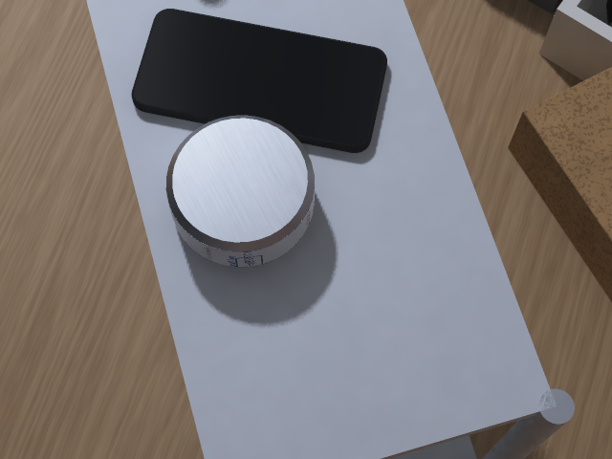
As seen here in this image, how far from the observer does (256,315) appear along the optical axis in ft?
2.068

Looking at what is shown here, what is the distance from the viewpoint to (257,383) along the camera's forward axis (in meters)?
0.616

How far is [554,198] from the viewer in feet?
3.049

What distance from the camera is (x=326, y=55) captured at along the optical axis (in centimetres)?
68.2

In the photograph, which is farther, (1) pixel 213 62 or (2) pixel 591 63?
(2) pixel 591 63

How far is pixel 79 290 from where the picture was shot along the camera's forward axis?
0.922 meters

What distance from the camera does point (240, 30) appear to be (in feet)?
2.259

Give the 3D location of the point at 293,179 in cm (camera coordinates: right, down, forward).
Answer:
(-0.7, -2.9, 62.3)

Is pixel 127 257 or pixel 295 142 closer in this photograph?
pixel 295 142

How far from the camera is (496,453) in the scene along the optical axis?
745 millimetres

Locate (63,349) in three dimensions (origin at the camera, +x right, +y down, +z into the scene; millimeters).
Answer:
(-200, 99, 903)

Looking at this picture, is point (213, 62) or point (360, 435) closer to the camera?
point (360, 435)

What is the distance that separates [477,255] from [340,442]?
136mm

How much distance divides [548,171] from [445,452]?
0.248m

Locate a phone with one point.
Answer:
(261, 77)

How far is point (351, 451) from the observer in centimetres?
60.3

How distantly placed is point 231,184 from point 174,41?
0.119 m

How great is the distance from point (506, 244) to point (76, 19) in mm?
444
